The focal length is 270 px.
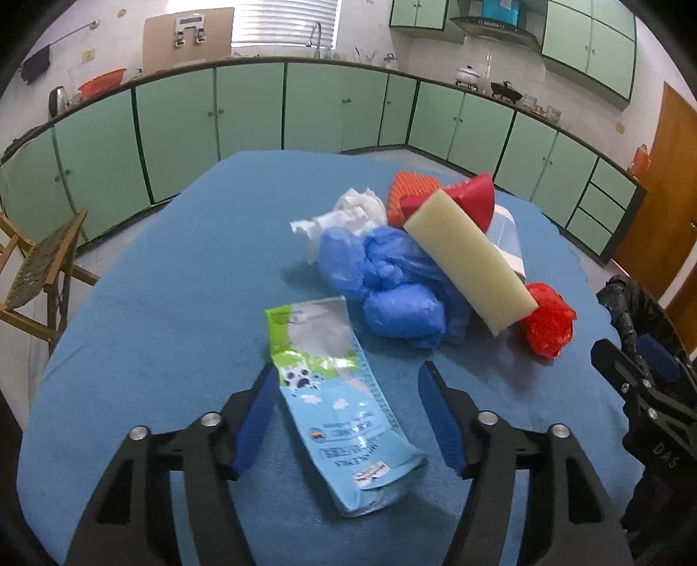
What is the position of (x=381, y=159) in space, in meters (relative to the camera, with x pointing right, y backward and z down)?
(0.256, -1.909, -1.082)

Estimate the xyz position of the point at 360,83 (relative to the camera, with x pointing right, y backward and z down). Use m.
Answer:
(0.084, -1.446, -1.502)

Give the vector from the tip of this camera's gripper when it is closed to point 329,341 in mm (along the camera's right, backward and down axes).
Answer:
(-11, -17, -9)

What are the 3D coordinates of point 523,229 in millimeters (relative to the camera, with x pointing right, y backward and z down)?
(251, -316, -96)

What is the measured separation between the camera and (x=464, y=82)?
161.8 cm

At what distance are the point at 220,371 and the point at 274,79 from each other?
1612mm

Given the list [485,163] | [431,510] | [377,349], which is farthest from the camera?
[485,163]

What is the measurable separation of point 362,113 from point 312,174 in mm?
1792

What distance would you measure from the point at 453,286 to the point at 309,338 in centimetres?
9.2

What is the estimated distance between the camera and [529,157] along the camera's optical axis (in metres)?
1.467

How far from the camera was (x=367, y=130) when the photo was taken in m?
1.813

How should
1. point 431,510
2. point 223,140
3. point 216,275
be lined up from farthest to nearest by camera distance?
point 223,140 > point 216,275 > point 431,510

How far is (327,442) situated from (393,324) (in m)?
0.075

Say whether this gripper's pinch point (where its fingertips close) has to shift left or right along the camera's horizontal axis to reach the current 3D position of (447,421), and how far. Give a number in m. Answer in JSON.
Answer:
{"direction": "right", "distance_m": 0.034}

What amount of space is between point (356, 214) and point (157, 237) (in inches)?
8.09

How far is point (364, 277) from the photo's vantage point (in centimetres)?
15.9

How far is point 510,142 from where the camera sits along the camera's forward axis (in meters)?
1.517

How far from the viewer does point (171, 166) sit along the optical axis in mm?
1044

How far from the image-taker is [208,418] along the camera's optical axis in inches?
2.72

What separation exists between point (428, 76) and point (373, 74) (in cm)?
111.2

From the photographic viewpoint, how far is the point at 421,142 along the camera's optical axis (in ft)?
6.906

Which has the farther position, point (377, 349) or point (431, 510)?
point (377, 349)

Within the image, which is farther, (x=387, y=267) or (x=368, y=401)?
(x=387, y=267)

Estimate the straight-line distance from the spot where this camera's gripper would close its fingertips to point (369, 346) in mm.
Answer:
36

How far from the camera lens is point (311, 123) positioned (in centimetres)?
146.3

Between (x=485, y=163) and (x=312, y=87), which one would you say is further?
(x=485, y=163)

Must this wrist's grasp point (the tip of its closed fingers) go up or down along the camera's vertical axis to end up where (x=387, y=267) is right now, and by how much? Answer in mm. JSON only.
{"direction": "up", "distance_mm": 52}
